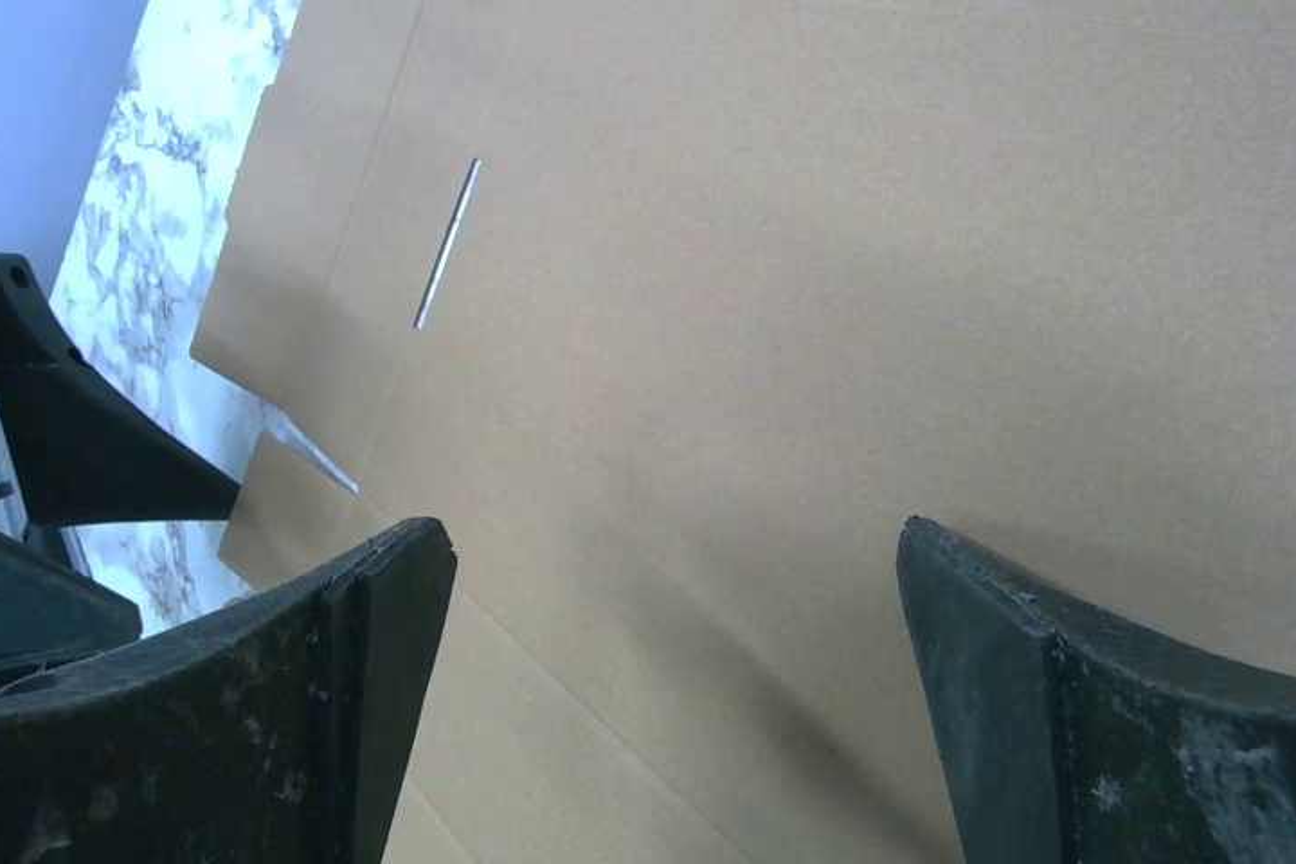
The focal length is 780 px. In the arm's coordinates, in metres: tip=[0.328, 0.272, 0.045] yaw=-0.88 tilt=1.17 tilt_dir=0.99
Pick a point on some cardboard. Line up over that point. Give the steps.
Cardboard: pixel (983, 265)
Where the gripper would land: (761, 544)
Offset right in the image ≈ 0.054 m
Offset up in the image ≈ 0.051 m
Image right, in the arm's axes = (cos(yaw), sin(yaw)) = (cos(-0.88), sin(-0.88)) = (0.637, -0.771)
Image up, in the arm's axes = (-sin(yaw), cos(yaw)) = (0.771, 0.637)
Move = offset right × image right + offset up × image up = 0.054 × (0.637, -0.771) + 0.051 × (0.771, 0.637) = (0.074, -0.009) m
Goal = tip + move = (0.328, 0.272) + (0.074, -0.009) = (0.402, 0.263) m
Length of the move = √(0.074² + (-0.009)²) = 0.075 m
Lined up before moving (within 0.02 m)? 0.075 ≥ 0.02, so no
